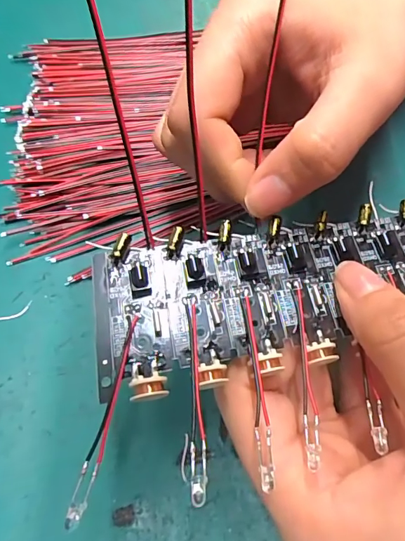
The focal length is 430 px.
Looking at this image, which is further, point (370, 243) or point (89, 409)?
point (89, 409)

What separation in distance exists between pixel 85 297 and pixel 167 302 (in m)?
0.073

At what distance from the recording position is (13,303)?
0.612 feet

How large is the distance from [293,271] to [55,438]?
0.348 feet

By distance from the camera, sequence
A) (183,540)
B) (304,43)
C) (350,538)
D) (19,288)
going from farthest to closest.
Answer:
(19,288)
(183,540)
(304,43)
(350,538)

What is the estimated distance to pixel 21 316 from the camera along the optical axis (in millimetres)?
185

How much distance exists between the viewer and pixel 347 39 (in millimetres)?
123

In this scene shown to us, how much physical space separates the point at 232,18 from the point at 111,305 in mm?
91

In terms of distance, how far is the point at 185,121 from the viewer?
0.124 metres

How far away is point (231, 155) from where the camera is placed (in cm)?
12.8

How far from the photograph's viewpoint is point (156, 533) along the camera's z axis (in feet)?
0.513

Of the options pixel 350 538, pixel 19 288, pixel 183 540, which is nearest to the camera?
pixel 350 538

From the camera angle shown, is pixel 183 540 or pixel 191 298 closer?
pixel 191 298

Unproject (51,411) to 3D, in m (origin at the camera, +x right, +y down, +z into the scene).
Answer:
(-0.054, 0.050, 0.172)

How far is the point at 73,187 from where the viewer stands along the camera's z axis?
0.655 feet

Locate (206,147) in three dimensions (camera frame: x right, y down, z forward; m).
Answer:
(0.001, -0.038, 0.126)

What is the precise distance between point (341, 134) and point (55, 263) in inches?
5.25

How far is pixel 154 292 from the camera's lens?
12.7 cm

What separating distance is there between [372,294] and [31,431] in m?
0.130

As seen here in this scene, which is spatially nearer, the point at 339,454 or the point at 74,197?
the point at 339,454

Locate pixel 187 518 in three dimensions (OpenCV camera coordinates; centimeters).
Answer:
(-0.4, 8.3, 15.8)

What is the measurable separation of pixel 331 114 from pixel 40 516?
16.1cm

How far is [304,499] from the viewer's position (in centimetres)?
10.4
